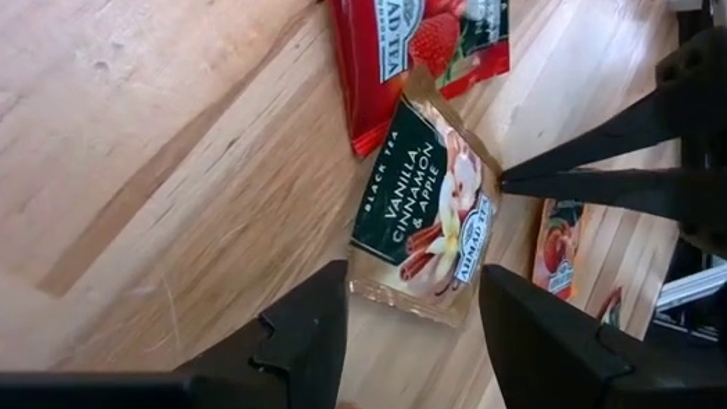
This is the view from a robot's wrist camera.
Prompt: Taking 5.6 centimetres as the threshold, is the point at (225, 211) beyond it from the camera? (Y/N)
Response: Y

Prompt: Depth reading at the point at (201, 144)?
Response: 9.1 centimetres

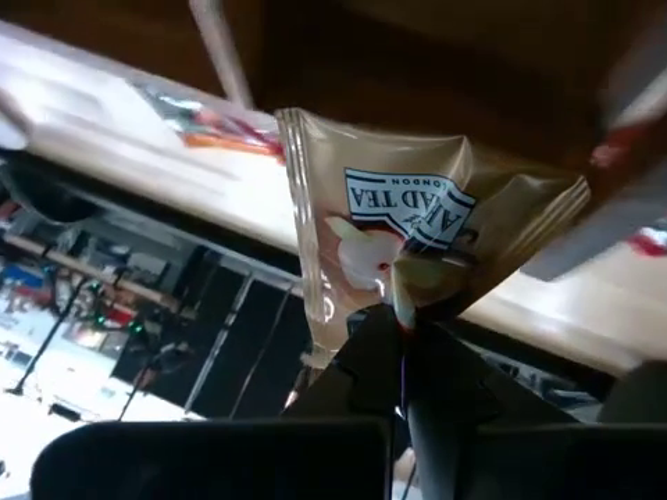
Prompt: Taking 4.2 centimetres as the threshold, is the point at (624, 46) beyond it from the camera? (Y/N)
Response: Y

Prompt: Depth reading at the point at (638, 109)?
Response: 11.6 centimetres

